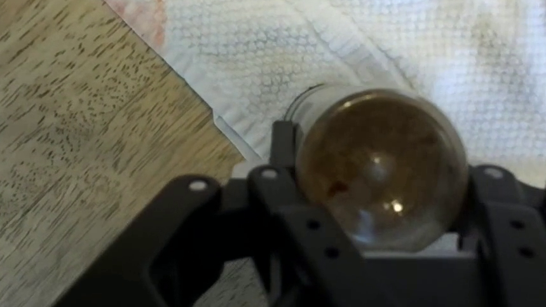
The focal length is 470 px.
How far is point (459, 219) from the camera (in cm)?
12.9
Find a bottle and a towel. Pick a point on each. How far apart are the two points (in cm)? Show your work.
Bottle: pixel (380, 160), depth ≈ 13.6 cm
Towel: pixel (461, 8), depth ≈ 22.1 cm
Difference across the image ≈ 8.4 cm
Depth difference = 22.1 - 13.6 = 8.5 cm
Straight-line distance = sqrt(difference across the image^2 + depth difference^2) = sqrt(8.4^2 + 8.5^2) = 12.0 cm
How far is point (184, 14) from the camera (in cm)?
21.9
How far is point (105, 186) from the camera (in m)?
0.23
